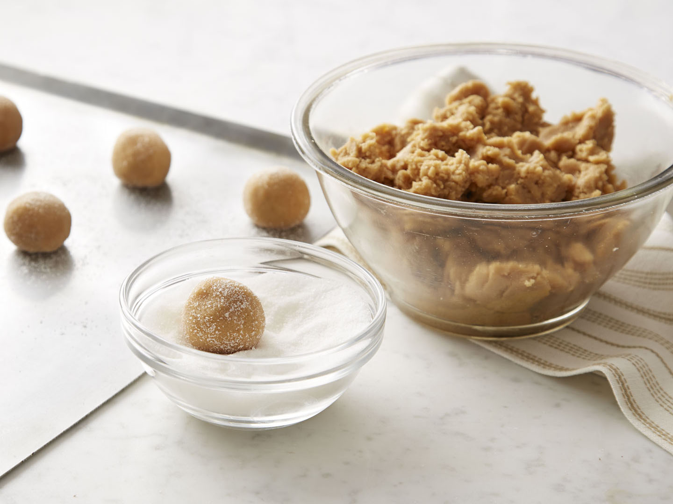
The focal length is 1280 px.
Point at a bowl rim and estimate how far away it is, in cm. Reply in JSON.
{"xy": [264, 360], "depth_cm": 46.7}
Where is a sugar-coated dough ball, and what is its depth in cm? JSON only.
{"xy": [223, 317], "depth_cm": 49.4}
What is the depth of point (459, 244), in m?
0.526
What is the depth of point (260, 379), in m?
0.473
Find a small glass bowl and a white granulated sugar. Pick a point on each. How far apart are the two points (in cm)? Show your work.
Small glass bowl: at (248, 376), depth ≈ 47.6 cm
White granulated sugar: at (283, 312), depth ≈ 52.7 cm
Gap in the image plane ≈ 2.6 cm
Depth gap = 52.7 − 47.6 = 5.1 cm
Straight-line distance = √(gap in the image plane² + depth gap²) = √(2.6² + 5.1²) = 5.7 cm
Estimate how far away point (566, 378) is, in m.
0.540
